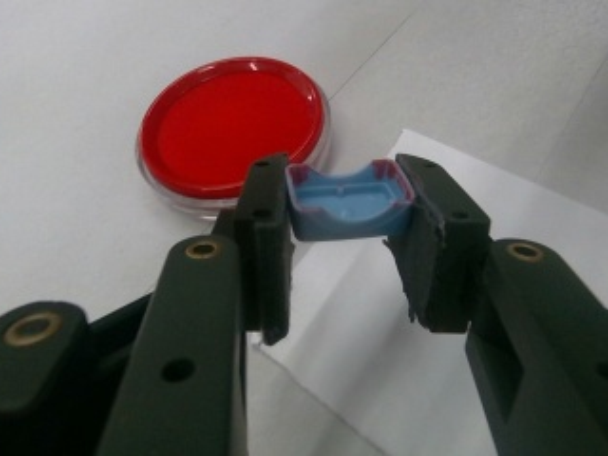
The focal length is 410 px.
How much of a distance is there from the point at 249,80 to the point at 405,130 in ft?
0.232

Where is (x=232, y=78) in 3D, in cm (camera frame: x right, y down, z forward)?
(-3.1, -6.6, 18.2)

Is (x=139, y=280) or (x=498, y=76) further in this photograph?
(x=498, y=76)

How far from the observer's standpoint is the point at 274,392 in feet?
0.407

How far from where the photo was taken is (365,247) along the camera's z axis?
0.145 metres

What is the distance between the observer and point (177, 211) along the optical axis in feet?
0.542

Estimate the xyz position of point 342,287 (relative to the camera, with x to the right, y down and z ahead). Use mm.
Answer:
(13, 20, 138)

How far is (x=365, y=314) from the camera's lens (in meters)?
0.132

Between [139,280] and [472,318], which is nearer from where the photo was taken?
[472,318]

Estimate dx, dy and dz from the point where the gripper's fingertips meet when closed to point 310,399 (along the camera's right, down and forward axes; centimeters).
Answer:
(-0.5, 5.5, 1.4)

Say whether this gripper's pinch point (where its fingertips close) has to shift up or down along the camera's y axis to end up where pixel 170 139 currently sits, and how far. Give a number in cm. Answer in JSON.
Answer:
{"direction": "up", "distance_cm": 3.1}

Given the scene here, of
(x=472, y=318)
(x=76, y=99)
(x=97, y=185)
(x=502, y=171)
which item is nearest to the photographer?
(x=472, y=318)

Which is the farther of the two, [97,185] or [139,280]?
[97,185]

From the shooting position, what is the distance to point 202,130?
168 millimetres

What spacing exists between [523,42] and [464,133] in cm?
6.7

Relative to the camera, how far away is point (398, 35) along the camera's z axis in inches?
8.10

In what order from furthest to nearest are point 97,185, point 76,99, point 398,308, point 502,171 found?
1. point 76,99
2. point 97,185
3. point 502,171
4. point 398,308

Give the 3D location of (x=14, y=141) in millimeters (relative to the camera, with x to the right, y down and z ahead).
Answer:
(-139, -42, 200)

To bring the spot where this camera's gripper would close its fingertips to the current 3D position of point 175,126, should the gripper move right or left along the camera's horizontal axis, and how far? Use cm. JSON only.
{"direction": "left", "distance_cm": 6.0}

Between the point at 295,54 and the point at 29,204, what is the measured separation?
0.140 metres

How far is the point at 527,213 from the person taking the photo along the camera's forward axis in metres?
0.143

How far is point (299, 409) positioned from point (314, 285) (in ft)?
0.128

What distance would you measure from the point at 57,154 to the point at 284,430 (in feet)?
0.523

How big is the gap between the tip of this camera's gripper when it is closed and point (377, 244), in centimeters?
4.3

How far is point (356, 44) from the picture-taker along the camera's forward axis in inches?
8.10

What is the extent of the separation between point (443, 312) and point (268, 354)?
7.4cm

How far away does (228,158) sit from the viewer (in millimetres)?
158
